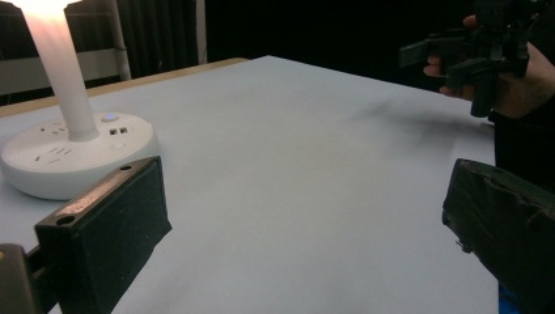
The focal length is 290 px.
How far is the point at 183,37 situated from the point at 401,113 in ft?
6.117

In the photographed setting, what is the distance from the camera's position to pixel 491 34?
0.324m

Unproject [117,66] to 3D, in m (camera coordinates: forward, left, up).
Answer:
(1.653, 0.940, 0.535)

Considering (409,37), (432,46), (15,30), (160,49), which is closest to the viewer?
(432,46)

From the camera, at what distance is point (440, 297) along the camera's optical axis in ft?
0.576

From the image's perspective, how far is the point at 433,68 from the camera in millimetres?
381

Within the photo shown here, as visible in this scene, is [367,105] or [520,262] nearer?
[520,262]

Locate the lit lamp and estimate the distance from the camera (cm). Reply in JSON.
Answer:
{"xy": [72, 153], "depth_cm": 22.8}

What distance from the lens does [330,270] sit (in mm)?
187

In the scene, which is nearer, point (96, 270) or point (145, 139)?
point (96, 270)

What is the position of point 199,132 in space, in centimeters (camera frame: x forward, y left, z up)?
(33.7, 9.3, 2.9)

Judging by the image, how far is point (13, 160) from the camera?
21.3cm

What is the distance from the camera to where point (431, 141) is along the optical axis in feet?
1.198

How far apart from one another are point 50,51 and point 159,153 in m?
0.122

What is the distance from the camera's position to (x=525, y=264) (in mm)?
62

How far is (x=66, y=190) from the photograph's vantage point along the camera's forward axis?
212mm

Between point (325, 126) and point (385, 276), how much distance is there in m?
0.230

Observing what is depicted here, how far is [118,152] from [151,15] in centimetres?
179.1
